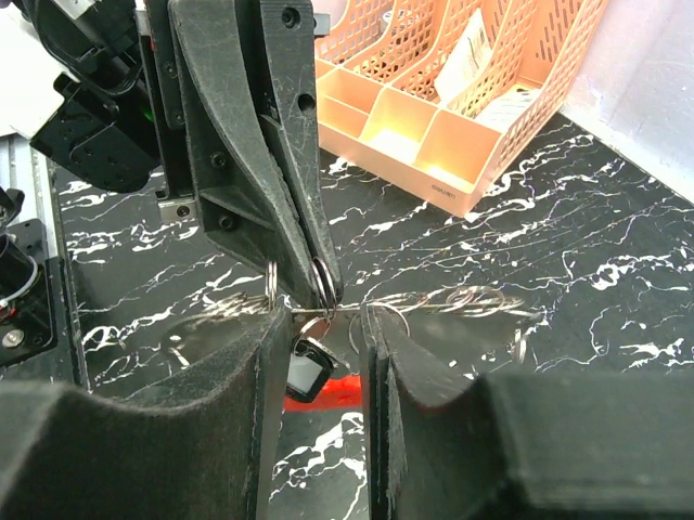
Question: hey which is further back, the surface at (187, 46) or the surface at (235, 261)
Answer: surface at (235, 261)

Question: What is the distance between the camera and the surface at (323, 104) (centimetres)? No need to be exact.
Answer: 57

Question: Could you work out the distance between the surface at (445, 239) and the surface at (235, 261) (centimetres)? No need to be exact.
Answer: 24

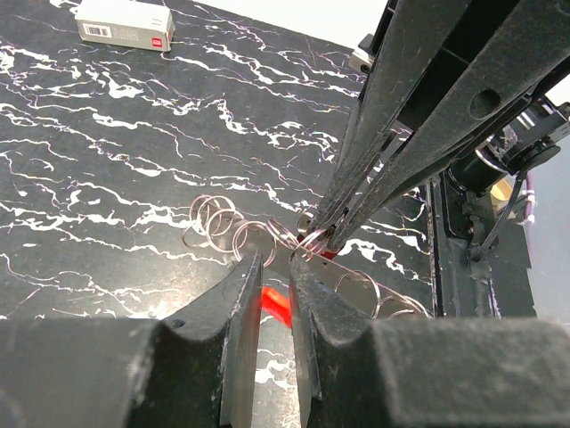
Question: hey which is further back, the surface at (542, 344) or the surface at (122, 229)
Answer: surface at (122, 229)

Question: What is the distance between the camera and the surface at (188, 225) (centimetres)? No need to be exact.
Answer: 36

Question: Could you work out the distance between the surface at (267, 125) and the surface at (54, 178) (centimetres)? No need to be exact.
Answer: 25

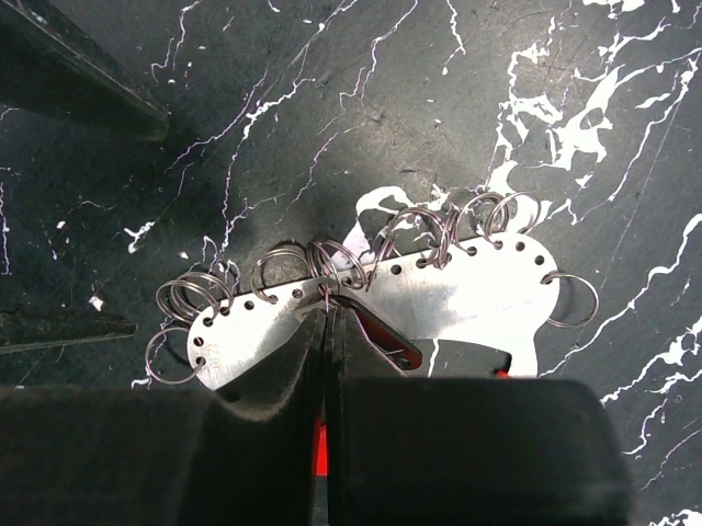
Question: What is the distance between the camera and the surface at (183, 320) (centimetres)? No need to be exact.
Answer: 18

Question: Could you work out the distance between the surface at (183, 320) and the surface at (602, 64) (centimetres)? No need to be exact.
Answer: 19

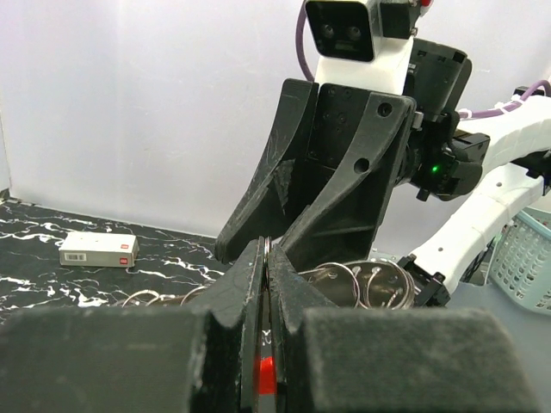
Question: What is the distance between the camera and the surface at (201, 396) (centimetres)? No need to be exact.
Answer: 4

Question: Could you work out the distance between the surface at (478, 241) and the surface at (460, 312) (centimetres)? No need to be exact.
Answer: 49

